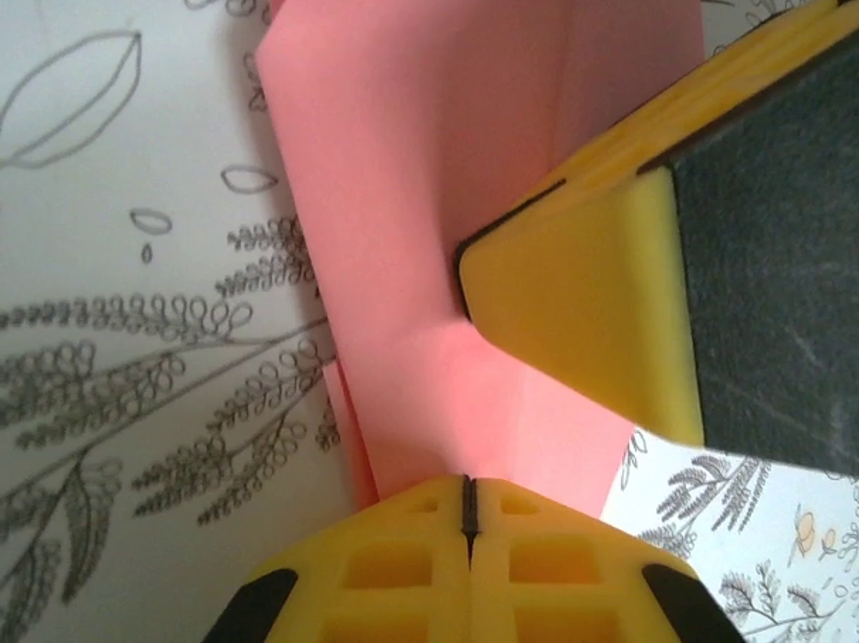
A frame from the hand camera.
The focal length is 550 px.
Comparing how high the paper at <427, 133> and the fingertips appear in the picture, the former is higher.
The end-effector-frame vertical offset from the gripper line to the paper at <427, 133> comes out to 5.8 centimetres up.
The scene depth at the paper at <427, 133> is 8.6 centimetres.
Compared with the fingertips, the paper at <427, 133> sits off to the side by 0.7 centimetres to the left.
